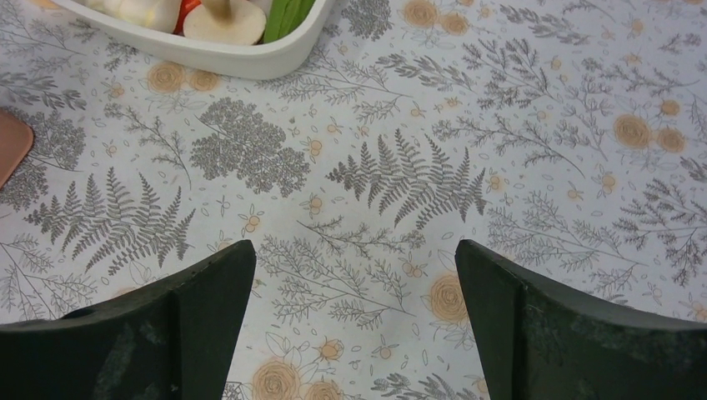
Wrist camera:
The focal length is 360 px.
### Gripper aimed at the white dish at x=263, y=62, within 2 inches? Yes or no?
No.

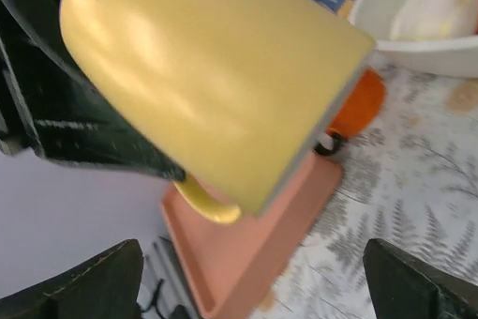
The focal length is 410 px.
### Gripper aimed at the yellow mug, within 1 inch? Yes or no?
No.

